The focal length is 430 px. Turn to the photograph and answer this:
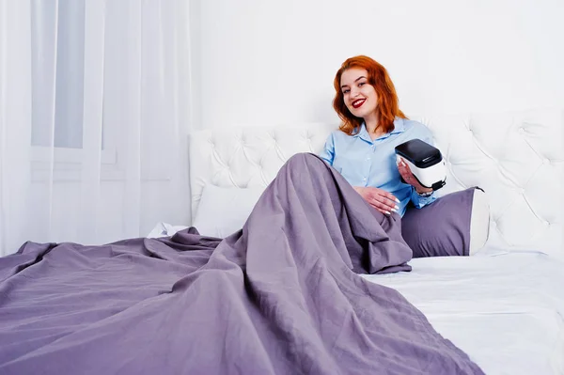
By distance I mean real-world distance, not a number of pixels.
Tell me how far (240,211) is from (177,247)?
0.41 metres

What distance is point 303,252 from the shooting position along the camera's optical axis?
0.90m

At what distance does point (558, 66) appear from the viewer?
1609 mm

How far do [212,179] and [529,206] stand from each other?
134 cm

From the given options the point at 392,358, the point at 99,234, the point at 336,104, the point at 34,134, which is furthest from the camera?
the point at 336,104

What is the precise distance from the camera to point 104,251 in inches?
49.4

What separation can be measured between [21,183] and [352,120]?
125cm

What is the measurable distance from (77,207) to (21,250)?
334 mm

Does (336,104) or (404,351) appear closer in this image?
(404,351)

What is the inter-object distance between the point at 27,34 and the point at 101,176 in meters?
0.57

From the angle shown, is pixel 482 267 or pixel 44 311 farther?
pixel 482 267

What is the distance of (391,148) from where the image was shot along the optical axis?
163 cm

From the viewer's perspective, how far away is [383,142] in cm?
167

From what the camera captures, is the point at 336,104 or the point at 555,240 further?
the point at 336,104

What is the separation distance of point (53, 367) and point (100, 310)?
21 centimetres

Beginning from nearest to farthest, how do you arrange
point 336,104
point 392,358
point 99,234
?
point 392,358, point 99,234, point 336,104

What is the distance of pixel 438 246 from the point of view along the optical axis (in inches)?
53.9

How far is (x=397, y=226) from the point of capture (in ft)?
4.25

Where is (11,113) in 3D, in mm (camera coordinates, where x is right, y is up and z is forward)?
(-789, 217, 1243)

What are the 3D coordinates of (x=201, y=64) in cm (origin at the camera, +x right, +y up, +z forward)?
(-43, 66, 229)

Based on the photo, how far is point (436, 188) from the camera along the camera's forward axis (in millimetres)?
1328

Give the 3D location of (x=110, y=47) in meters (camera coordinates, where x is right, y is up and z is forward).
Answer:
(-0.68, 0.56, 1.69)

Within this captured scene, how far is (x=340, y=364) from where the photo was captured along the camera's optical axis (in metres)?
0.57
